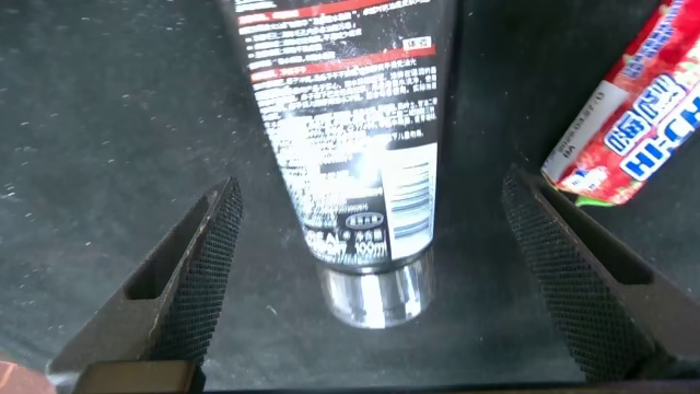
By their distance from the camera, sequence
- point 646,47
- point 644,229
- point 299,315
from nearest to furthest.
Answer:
point 646,47
point 644,229
point 299,315

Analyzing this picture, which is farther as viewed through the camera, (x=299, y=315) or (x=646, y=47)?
(x=299, y=315)

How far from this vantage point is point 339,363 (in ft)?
0.79

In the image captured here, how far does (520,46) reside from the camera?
0.387 feet

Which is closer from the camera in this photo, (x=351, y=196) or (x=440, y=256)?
(x=351, y=196)

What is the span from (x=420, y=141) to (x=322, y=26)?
0.05 metres

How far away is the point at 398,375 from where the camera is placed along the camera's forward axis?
245mm

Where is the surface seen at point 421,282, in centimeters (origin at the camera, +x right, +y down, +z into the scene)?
(2.9, 3.2, 13.0)

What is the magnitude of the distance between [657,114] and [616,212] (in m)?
0.06

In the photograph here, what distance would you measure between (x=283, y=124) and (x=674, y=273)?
206 mm

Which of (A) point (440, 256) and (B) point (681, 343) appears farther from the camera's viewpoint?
(A) point (440, 256)

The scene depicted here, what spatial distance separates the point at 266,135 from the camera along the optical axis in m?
0.14

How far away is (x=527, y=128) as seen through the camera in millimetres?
135

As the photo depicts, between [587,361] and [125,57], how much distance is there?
167 mm

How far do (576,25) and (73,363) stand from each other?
0.16 m

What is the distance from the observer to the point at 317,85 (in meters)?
0.11

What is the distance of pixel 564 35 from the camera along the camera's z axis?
11.5 cm

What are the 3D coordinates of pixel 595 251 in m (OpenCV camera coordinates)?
(0.061, 0.013, 0.085)

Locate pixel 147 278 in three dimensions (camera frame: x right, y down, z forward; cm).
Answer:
(-4.5, 1.9, 8.0)

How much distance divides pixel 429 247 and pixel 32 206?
187 millimetres

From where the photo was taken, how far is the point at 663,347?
0.06 meters

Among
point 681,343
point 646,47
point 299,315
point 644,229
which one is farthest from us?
point 299,315

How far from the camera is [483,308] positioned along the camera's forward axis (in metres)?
0.20
